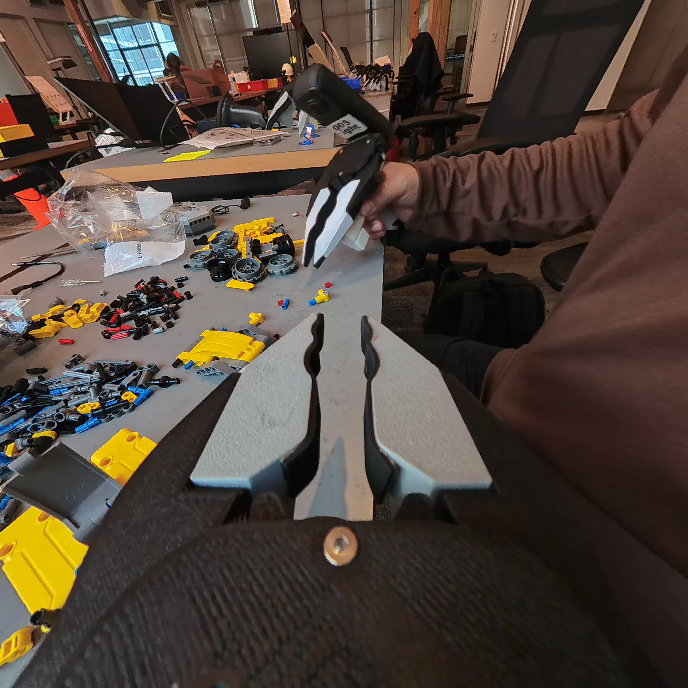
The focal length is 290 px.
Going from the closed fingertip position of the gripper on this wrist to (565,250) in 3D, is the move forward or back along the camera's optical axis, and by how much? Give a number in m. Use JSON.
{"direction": "forward", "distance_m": 0.195}

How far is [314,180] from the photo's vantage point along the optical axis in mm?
665

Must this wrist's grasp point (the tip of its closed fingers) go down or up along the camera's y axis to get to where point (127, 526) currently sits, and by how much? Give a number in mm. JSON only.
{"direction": "down", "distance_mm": 50}

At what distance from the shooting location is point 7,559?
0.132 metres

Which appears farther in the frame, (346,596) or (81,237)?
(81,237)

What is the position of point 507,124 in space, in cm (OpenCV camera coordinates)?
(57.0, -76.8, 100.9)

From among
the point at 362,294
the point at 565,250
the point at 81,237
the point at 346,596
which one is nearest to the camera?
the point at 346,596

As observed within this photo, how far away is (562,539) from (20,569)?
20.9cm

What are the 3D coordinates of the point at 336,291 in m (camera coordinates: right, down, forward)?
(-0.008, -0.060, 0.332)

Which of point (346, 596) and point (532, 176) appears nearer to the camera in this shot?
point (346, 596)

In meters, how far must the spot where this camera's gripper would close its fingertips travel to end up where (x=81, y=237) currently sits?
0.522

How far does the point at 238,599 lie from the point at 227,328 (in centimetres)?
28.3

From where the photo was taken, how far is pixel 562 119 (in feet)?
2.630

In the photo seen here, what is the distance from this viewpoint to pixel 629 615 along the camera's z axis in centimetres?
13.8

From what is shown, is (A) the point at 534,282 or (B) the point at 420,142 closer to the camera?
(A) the point at 534,282

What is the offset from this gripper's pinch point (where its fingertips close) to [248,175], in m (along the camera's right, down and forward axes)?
(-0.210, -0.358, 0.485)

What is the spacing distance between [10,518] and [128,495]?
0.681ft

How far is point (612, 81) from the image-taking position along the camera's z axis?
397.6cm

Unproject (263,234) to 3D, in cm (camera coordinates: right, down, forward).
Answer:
(-12.8, -17.4, 46.0)

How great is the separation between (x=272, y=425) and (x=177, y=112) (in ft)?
4.116

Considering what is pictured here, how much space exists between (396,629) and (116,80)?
6.647 metres

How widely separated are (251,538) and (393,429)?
0.040 meters

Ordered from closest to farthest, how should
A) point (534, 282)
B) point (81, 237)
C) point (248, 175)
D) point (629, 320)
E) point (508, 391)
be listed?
point (629, 320) < point (508, 391) < point (81, 237) < point (248, 175) < point (534, 282)

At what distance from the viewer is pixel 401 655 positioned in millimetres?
39

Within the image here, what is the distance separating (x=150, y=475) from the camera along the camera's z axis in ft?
0.212

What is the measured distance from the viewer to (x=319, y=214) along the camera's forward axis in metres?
0.336

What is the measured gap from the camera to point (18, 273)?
461mm
